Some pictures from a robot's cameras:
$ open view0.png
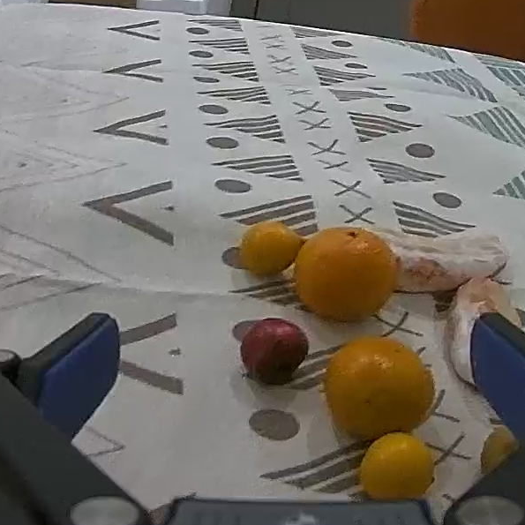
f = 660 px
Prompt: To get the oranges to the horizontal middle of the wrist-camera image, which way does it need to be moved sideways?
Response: left

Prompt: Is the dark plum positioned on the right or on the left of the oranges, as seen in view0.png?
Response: left

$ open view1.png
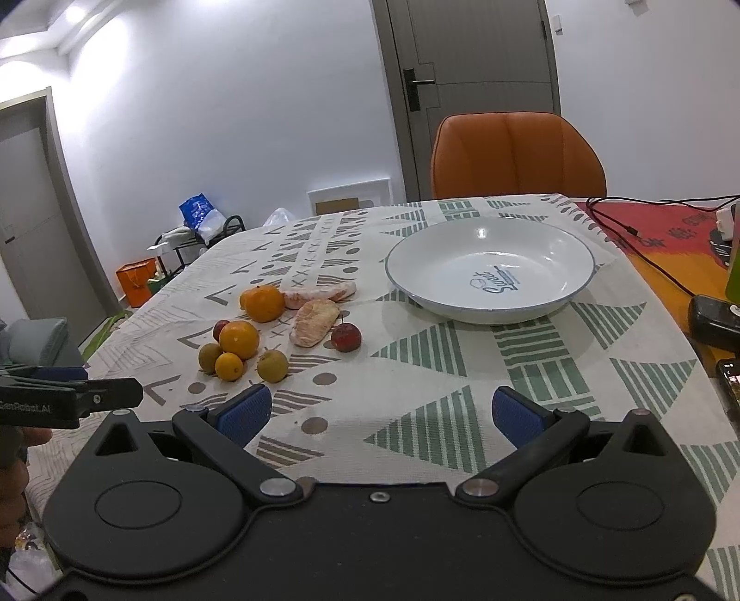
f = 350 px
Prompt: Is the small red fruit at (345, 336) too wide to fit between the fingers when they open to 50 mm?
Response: nope

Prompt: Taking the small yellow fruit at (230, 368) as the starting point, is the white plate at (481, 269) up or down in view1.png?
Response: up

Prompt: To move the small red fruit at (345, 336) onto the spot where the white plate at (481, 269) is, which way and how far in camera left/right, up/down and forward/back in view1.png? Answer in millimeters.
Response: right: 139 mm, then up: 64 mm, then forward: 76 mm

